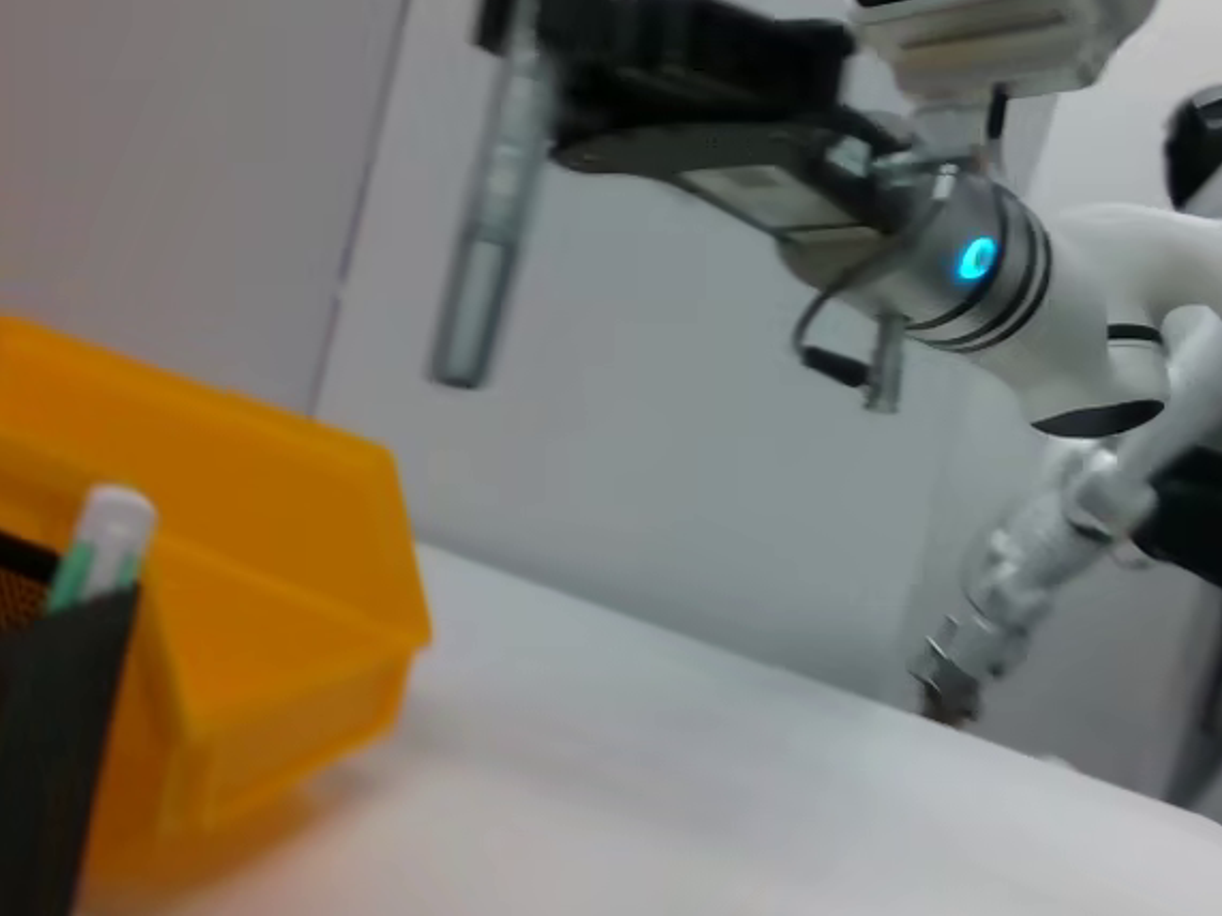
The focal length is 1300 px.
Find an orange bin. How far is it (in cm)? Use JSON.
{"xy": [232, 572], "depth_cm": 49.0}
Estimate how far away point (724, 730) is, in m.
0.64
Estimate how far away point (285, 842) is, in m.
0.43
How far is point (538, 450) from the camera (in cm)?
82.4
